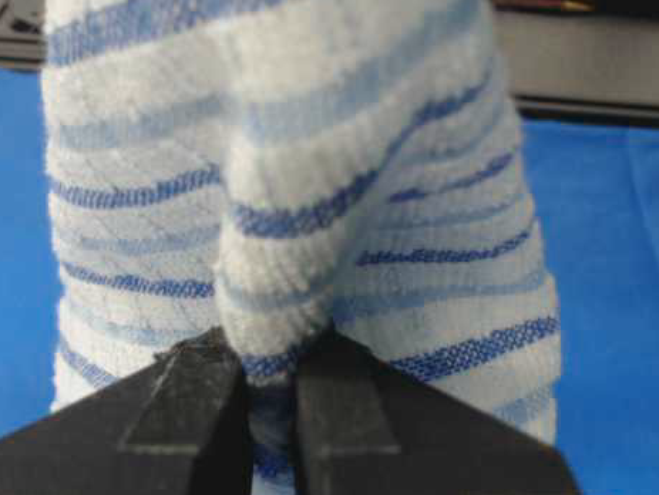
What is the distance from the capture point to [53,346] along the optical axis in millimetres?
436

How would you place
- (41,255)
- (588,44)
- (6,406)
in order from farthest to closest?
(588,44), (41,255), (6,406)

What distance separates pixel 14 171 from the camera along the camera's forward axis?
1.705ft

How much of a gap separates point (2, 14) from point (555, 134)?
1.256ft

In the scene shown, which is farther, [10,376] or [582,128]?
[582,128]

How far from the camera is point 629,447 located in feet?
1.391

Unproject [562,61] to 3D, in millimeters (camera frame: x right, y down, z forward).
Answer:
(159, -126, 646)

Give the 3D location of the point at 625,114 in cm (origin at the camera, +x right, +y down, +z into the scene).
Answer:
(18.2, -8.2, 58.6)

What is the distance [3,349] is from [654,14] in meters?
0.523

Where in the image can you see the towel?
[288,157]

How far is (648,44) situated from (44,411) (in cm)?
48.9

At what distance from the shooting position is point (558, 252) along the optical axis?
0.508 metres

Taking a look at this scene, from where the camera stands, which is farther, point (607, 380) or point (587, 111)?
point (587, 111)

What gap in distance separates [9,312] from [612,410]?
0.966 ft

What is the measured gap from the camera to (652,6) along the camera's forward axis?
701mm

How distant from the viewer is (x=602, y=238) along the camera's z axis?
1.701 feet

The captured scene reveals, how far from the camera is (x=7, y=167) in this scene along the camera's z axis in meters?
0.521

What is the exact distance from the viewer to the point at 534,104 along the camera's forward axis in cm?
58.6
